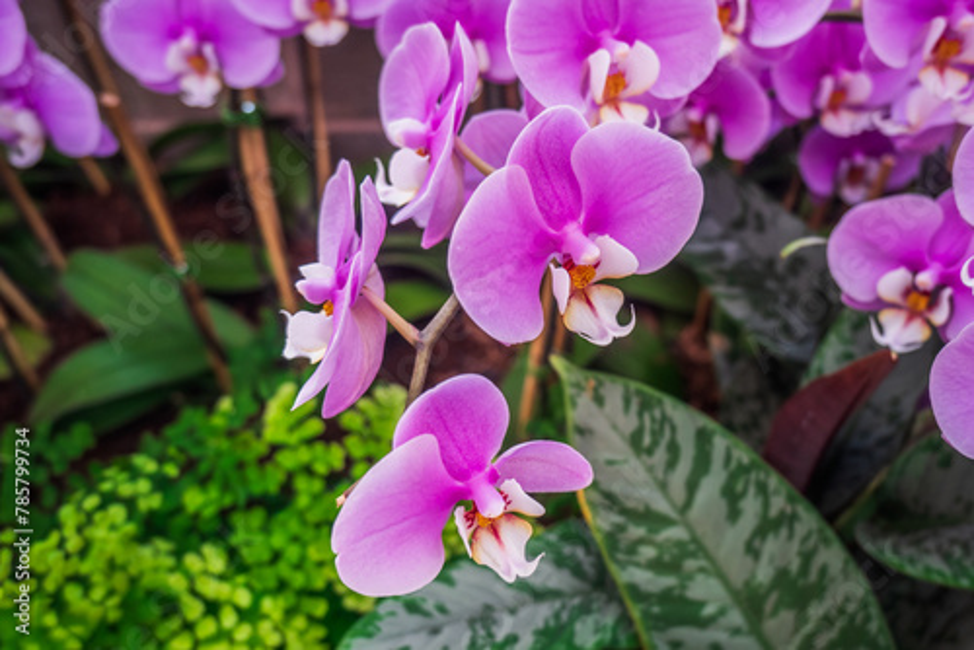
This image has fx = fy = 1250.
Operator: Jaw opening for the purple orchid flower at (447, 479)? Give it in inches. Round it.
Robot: 3
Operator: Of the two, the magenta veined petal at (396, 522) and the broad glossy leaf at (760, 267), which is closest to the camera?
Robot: magenta veined petal
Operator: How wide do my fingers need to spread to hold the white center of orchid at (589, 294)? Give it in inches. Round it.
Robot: 1
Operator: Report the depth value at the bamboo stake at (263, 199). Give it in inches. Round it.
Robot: 27
